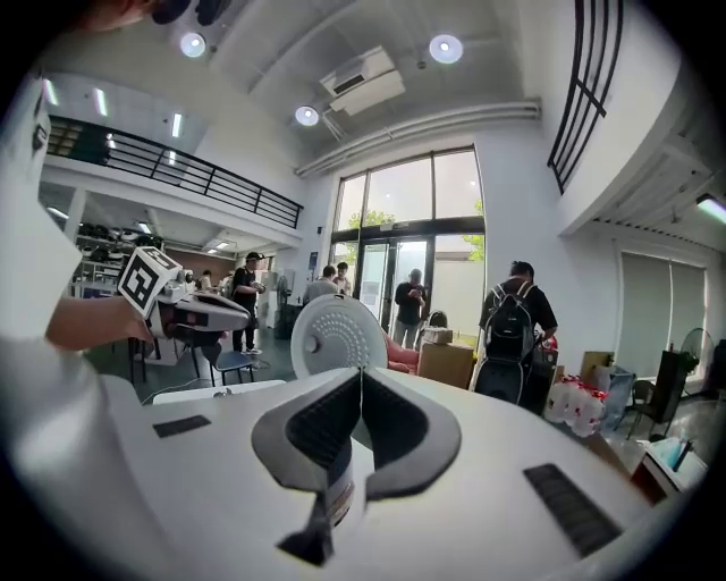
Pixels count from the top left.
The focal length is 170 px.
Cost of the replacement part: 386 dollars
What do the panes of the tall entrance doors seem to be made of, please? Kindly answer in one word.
Glass

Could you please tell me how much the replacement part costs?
386 dollars

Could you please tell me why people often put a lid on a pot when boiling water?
A lid traps heat and steam, so the water boils faster.

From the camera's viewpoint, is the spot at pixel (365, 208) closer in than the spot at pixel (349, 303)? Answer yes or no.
no

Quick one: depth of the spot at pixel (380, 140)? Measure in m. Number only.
3.23

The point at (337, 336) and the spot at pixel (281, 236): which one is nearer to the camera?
point at (337, 336)

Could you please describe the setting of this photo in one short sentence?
It is a bright, high-ceilinged indoor space with white walls and a tall glass entrance.

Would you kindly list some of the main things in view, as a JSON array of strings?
["gripper jaws", "people", "backpack", "chair", "cardboard box", "pack of bottles", "glass doors", "ceiling lights", "railing"]

